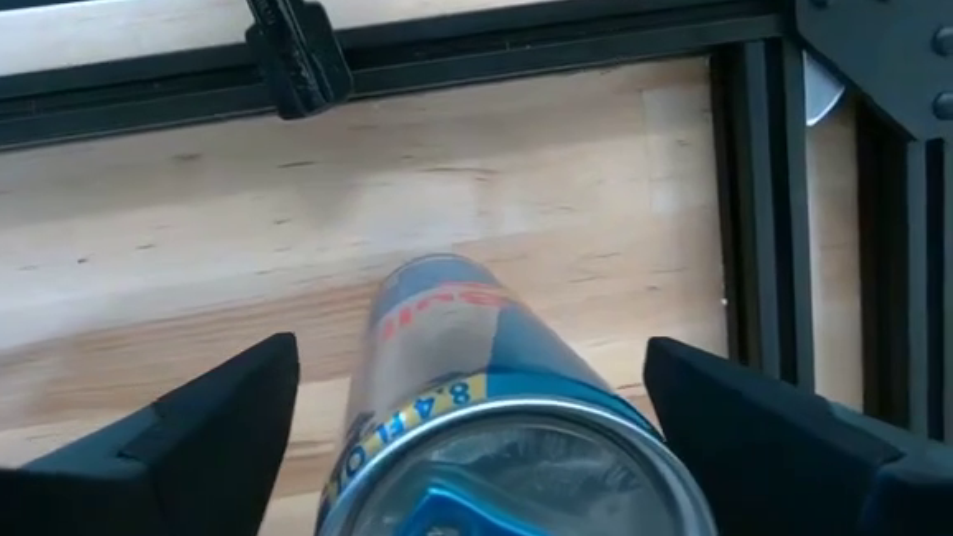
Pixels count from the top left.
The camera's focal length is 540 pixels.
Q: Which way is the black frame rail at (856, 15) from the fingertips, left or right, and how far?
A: 4.8 inches right.
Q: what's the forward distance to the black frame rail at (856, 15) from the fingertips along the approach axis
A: 3.5 inches.
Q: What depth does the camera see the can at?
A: 2.7 inches.
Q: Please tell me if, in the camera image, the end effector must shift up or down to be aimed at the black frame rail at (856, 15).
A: Up.
